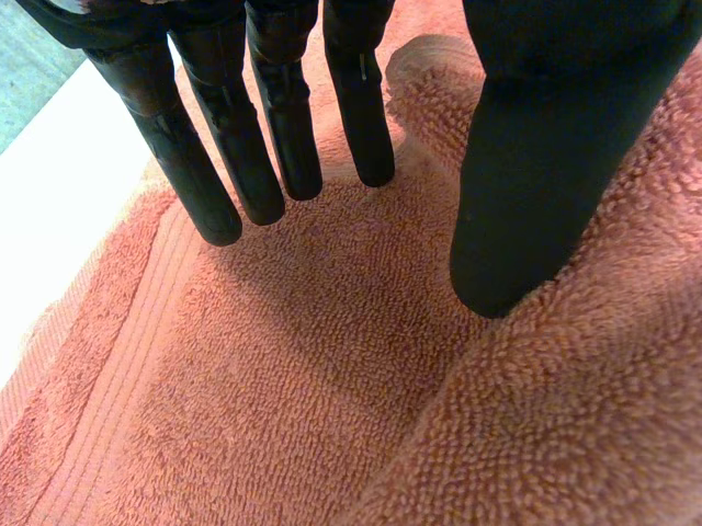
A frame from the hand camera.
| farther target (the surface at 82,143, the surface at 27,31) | The surface at 27,31. |
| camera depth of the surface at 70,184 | 399 mm. |
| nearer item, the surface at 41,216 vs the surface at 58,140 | The surface at 41,216. |
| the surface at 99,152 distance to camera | 404 mm. |
